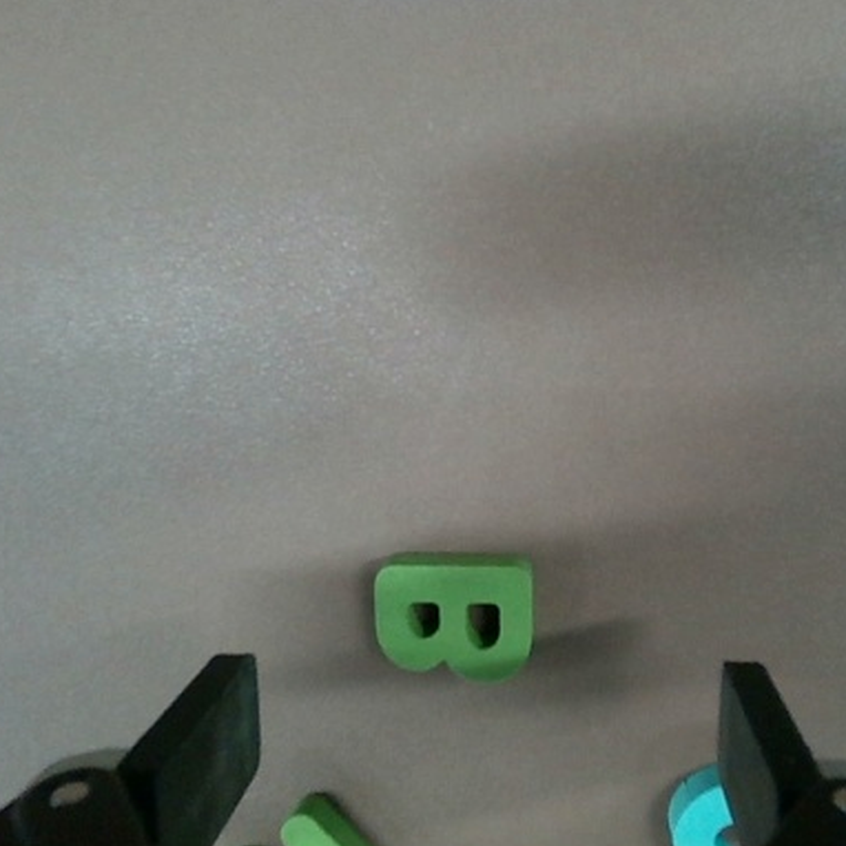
Distance from the fingertips to the small green letter located at (459, 612): 2 cm.
